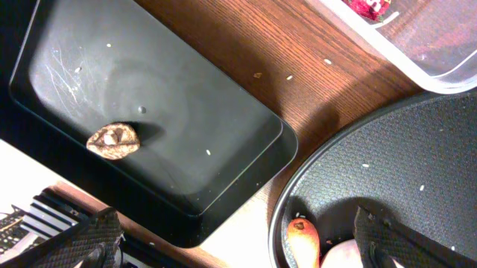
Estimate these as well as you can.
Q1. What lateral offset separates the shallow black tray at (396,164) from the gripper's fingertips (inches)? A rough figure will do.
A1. right: 6 inches

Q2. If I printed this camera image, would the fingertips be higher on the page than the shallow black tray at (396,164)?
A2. no

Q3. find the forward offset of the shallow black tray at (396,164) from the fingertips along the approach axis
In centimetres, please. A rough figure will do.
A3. 14 centimetres

